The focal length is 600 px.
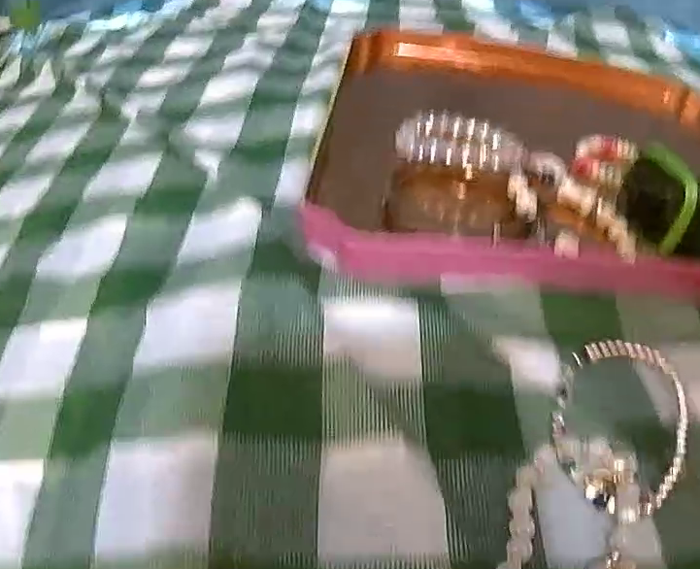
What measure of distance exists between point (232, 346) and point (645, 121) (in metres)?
0.311

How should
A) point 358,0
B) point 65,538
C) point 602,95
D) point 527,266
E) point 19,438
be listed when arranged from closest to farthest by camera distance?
point 65,538 < point 19,438 < point 527,266 < point 602,95 < point 358,0

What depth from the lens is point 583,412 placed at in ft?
0.522

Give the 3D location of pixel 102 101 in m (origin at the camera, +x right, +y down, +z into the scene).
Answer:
(-0.160, -0.124, 0.348)

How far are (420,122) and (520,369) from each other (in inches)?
6.50

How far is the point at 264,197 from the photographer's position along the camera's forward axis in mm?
240

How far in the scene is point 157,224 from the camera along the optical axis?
9.27 inches

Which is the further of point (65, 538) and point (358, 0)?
point (358, 0)

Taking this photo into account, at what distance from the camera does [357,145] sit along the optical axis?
0.284 metres

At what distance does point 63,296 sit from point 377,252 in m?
0.116

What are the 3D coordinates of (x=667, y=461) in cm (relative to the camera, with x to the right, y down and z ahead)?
(8.9, 4.8, 14.5)

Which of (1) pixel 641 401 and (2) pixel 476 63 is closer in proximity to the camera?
(1) pixel 641 401

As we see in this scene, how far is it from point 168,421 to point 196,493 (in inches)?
0.97

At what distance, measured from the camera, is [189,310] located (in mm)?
186

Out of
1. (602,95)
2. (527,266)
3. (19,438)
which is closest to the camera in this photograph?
(19,438)

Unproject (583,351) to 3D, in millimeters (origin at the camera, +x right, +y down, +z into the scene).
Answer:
(73, 19, 177)

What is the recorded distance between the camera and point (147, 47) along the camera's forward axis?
434 millimetres

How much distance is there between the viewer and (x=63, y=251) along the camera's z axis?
0.227 metres

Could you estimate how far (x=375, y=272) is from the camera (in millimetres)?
201

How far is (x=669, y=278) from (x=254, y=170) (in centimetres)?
17.4

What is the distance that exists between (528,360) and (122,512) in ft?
0.403

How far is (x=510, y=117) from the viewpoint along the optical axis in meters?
0.325

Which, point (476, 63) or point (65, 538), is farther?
point (476, 63)
